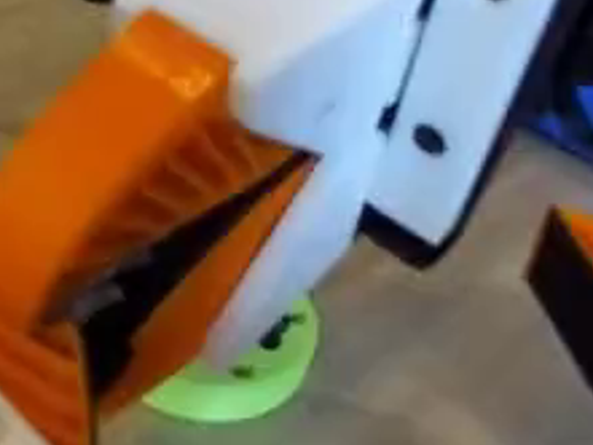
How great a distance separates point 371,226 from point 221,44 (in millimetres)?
97

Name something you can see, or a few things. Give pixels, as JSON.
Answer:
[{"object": "holder", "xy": [240, 387]}]

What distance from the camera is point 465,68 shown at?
0.199m

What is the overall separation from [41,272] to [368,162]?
10.1 cm

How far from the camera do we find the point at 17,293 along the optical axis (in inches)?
5.52

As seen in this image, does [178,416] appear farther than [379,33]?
Yes

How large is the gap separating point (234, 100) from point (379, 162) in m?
0.073

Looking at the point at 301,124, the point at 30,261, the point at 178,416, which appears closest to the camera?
the point at 30,261

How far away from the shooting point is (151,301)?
183 millimetres

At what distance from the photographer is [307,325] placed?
38.6 cm

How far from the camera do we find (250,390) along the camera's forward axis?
0.363 metres

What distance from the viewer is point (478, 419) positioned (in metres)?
0.401

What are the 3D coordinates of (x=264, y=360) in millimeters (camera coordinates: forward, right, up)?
(369, -13, -51)

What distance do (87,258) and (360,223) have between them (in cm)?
11.1

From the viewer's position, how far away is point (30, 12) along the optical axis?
569 millimetres

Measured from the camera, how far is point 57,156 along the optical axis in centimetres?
14.6

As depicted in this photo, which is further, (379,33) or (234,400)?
(234,400)

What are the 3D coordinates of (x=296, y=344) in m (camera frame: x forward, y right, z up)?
(0.379, -0.001, -0.046)
